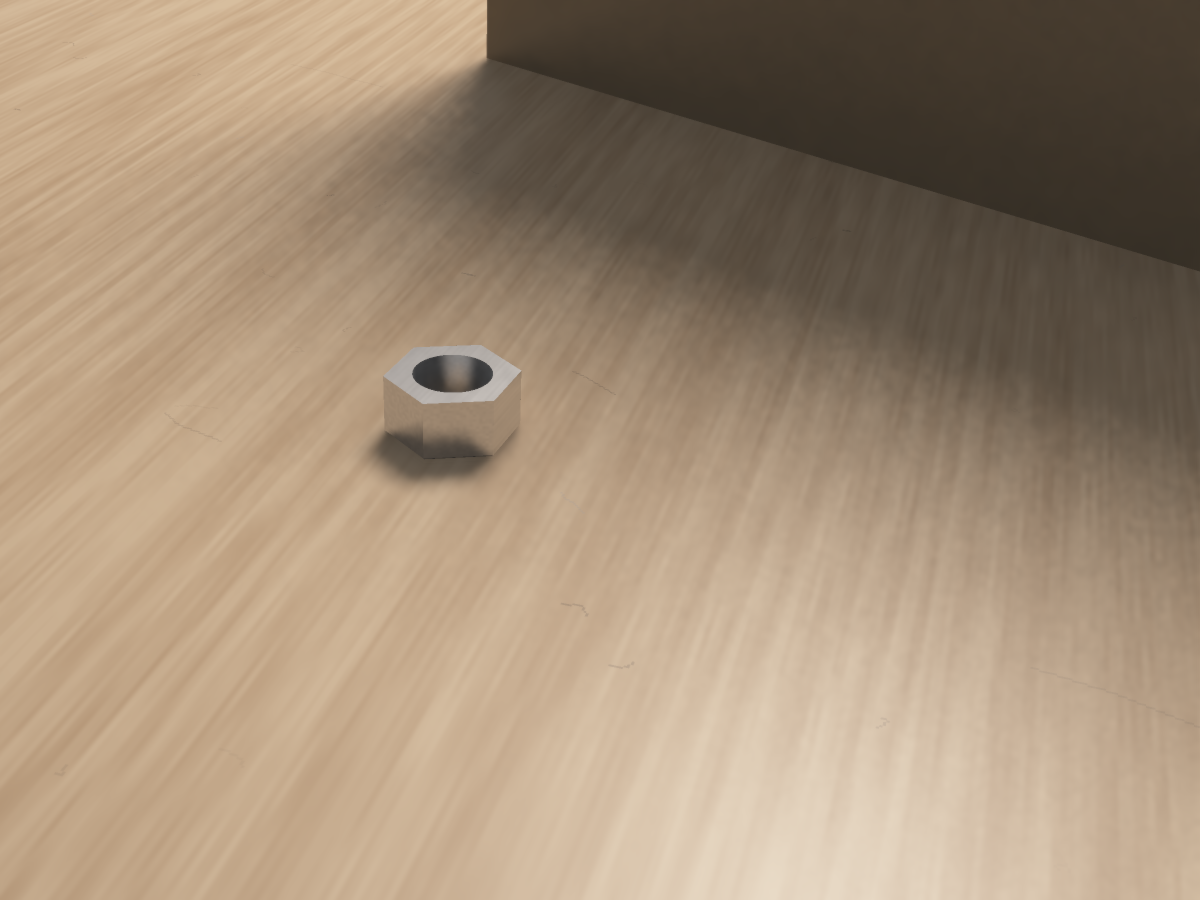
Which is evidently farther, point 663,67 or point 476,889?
point 663,67

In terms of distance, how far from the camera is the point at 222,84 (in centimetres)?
40.3

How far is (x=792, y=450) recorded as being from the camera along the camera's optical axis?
0.26 m

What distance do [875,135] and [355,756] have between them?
0.744ft

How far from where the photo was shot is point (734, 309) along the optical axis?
0.30m

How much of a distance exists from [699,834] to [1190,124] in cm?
20.6

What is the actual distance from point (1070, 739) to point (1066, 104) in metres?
0.18

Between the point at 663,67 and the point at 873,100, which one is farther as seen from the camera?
the point at 663,67

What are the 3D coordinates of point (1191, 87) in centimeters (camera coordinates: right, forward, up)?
(11.8, 31.5, 7.3)

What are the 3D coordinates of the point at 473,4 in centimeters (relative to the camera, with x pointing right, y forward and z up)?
(-3.8, 47.8, 13.5)

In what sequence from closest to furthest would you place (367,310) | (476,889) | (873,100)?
(476,889) < (367,310) < (873,100)

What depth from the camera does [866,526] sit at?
23.8cm

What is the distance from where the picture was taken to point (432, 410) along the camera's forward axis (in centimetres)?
24.5

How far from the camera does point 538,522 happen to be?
23.5 cm

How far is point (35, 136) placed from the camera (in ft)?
1.20

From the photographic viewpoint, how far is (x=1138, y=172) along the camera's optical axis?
1.077ft

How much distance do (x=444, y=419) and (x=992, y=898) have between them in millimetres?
112
